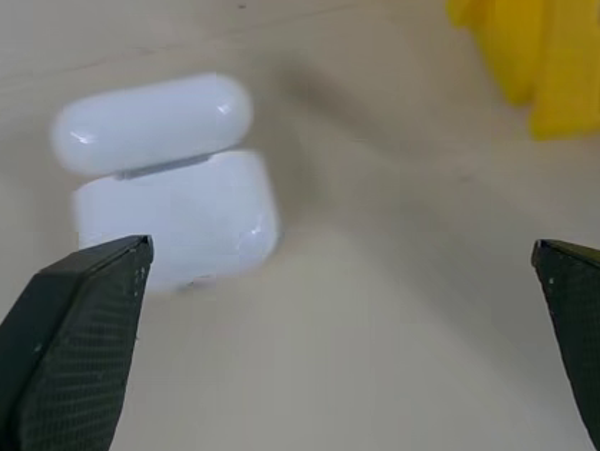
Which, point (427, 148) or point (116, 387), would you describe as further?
point (427, 148)

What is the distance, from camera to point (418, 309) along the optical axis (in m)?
0.170

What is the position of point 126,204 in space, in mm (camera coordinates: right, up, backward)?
(-51, 6, -162)

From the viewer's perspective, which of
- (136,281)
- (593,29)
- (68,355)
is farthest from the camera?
(593,29)

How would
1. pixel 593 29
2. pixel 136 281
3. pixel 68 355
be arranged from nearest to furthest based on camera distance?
pixel 68 355 → pixel 136 281 → pixel 593 29

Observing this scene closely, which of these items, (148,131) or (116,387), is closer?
(116,387)

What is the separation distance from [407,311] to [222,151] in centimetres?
7.4

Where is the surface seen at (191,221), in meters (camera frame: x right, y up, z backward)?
(-0.031, 0.001, -0.159)

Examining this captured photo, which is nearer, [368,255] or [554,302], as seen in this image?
[554,302]

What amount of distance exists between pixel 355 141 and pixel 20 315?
0.144 m

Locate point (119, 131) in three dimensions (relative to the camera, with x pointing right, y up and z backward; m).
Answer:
(-0.052, 0.027, -0.158)

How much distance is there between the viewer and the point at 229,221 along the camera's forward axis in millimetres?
160

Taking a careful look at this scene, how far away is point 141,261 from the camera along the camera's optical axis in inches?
3.84

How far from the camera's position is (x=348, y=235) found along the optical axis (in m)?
0.183

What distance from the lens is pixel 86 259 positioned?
8.3 cm

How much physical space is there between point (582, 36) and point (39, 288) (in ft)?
0.508

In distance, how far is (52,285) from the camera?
73mm

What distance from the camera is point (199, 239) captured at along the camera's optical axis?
0.158m

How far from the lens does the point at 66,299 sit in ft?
0.230

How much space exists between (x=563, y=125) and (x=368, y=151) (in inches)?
2.46

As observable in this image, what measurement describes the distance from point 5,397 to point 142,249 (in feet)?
0.138

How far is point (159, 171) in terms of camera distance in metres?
0.165

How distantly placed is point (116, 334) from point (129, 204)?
0.279 feet
